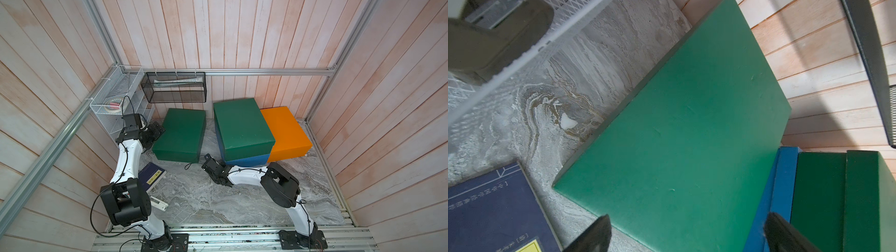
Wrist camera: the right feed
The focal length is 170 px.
> Current distance from fingertips to the unstacked green shoebox @ (x=686, y=140), in centimeters?
11.1 centimetres
